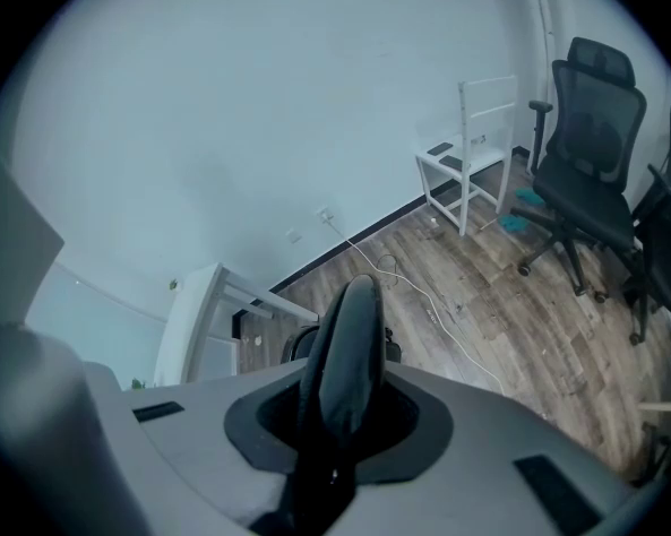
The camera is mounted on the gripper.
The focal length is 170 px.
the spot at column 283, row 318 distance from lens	1.3 m
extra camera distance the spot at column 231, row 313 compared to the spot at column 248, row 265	0.3 m
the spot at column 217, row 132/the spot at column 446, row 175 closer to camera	The spot at column 217, row 132
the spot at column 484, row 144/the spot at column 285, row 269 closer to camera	The spot at column 484, row 144
